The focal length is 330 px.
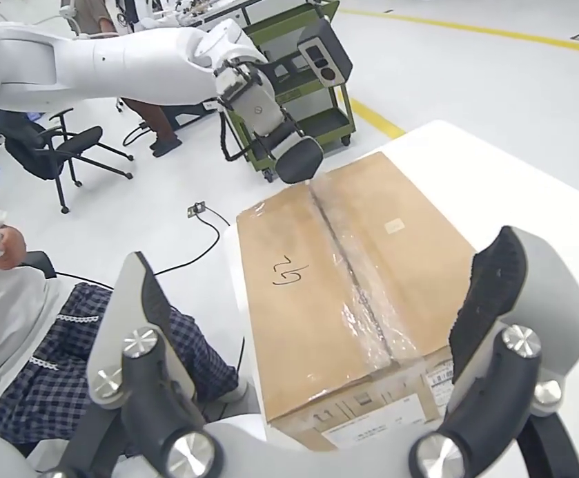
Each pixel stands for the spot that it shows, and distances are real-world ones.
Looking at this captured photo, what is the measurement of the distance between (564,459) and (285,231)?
395mm

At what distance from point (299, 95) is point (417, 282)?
5.343 ft

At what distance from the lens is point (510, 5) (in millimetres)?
2640

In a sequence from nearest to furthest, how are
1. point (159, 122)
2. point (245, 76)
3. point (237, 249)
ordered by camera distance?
point (245, 76) → point (237, 249) → point (159, 122)

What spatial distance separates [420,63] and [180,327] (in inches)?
101.30

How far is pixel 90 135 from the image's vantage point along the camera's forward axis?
250.7 cm

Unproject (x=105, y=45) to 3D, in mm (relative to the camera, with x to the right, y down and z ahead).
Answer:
(-266, -277, 481)

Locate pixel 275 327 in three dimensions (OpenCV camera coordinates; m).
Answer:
(-0.017, 0.090, 0.342)

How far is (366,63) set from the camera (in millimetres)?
2746

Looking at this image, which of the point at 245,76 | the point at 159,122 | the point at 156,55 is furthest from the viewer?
the point at 159,122

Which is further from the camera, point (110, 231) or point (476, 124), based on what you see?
point (110, 231)

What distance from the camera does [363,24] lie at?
347.7 centimetres

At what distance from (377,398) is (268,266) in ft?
0.65

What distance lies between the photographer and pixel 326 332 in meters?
0.31

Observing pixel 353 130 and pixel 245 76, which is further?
pixel 353 130

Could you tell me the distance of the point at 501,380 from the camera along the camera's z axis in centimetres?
6.2

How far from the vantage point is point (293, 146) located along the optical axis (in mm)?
383

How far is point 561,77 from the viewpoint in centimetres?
168.4

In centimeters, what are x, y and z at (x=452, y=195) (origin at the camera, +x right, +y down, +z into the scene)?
(30.1, -8.3, 58.6)

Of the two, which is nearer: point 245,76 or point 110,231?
point 245,76

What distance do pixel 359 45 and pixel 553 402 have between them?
11.958 ft

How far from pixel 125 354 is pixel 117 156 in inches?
134.61

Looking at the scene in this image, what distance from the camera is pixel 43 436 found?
28.60 inches
